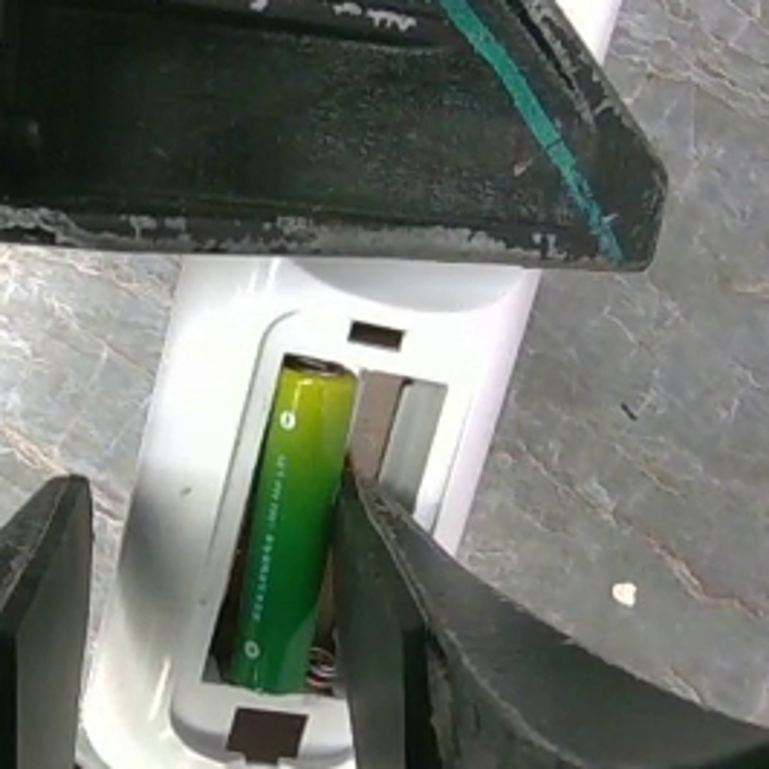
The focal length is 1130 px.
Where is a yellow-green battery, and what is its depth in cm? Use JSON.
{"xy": [316, 394], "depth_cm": 13.6}
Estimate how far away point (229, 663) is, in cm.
14.8
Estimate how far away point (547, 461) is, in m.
0.324
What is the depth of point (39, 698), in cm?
10.4
